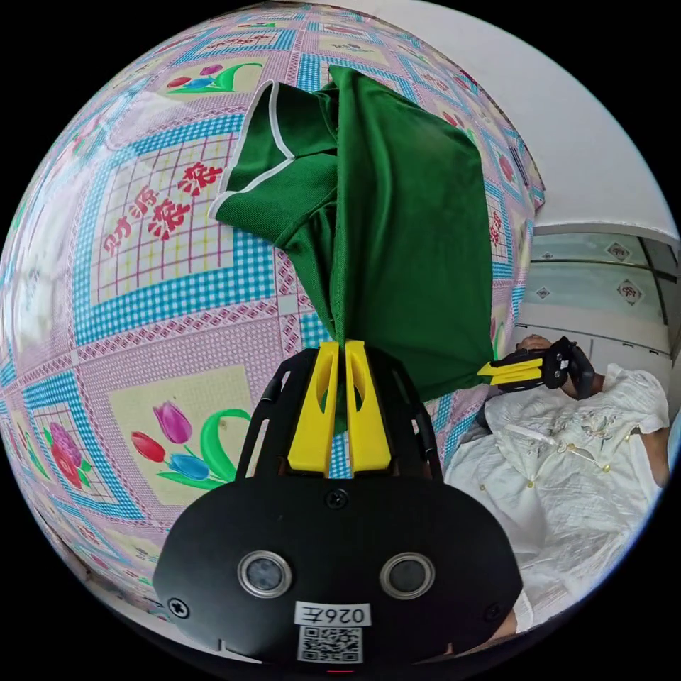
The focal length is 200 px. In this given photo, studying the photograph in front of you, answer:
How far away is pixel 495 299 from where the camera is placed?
440 mm

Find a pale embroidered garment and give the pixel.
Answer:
(567, 453)

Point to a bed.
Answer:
(142, 298)

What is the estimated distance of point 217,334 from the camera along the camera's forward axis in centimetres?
20.9

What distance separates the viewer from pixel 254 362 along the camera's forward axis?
0.23m

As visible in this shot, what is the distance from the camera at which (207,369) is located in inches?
8.24

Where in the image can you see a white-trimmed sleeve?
[262,169]

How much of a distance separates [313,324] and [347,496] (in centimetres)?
21.8

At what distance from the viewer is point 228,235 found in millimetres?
194

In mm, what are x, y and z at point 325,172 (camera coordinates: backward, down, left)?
(-204, -229, 23)

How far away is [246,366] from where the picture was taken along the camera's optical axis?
227 millimetres

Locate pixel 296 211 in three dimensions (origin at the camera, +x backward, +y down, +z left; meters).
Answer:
(-0.208, -0.165, 0.056)

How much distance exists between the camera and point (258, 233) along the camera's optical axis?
200mm

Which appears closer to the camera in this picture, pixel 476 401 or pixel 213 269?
pixel 213 269

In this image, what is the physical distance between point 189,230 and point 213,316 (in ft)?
0.37

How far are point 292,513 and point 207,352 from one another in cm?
22.6

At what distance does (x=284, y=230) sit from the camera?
205 mm

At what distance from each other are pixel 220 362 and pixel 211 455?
14.2 cm

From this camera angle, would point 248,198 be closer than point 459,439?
Yes

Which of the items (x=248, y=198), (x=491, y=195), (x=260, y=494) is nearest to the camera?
(x=260, y=494)
